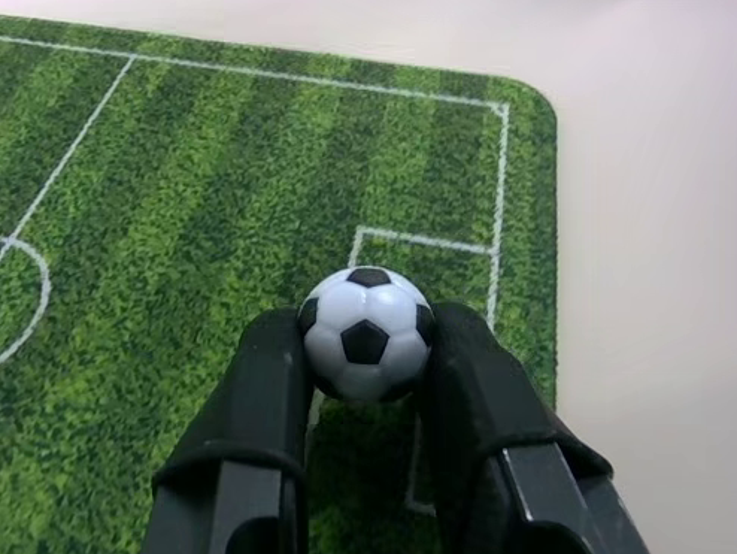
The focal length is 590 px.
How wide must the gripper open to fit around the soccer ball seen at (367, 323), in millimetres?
19 mm
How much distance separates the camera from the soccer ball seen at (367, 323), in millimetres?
85 mm
